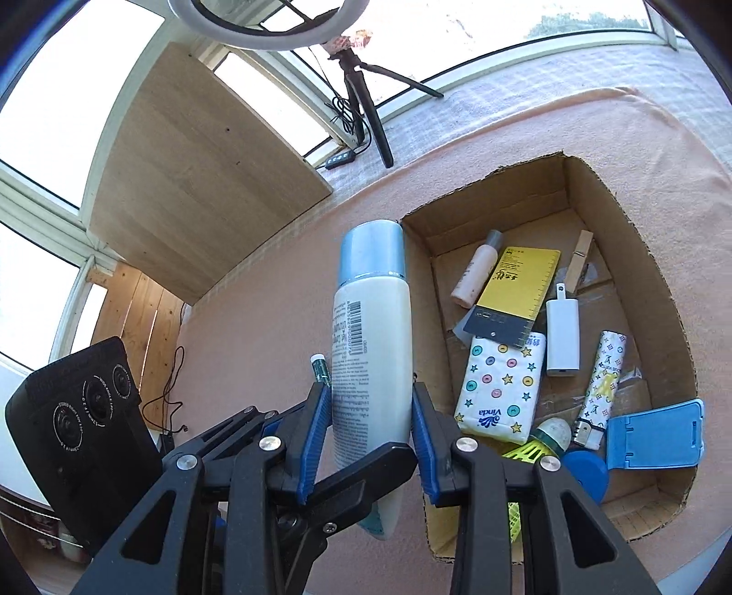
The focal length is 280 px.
Q1. Which is nearer to us in this shot, the spot at 271,100 or the spot at 485,426?
A1. spot at 485,426

Q2. Which is nearer to us in this shot, the spot at 583,344 or the spot at 201,412?
A2. spot at 583,344

Q3. Which is nearer to us in this shot, the spot at 458,314 or the spot at 483,440?
A3. spot at 483,440

Q4. Find the depth of the spot at 478,339. [inches]
A4. 7.4

Q5. Measure the spot at 483,440 to the spot at 485,426, straight line. [inches]
A5. 0.9

